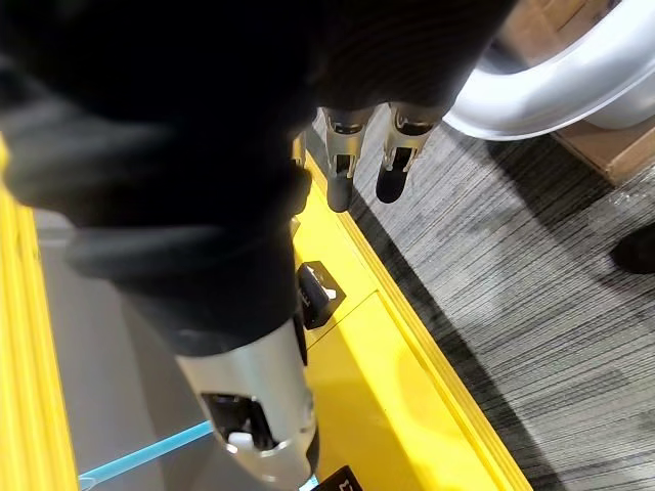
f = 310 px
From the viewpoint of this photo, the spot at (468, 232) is 660 mm away.
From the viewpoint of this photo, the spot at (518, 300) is 600 mm away.
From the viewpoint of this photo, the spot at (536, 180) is 565 mm away.
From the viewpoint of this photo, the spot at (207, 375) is 80 mm away.
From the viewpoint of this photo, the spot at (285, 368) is 86 mm away.
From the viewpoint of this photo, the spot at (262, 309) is 73 mm away.
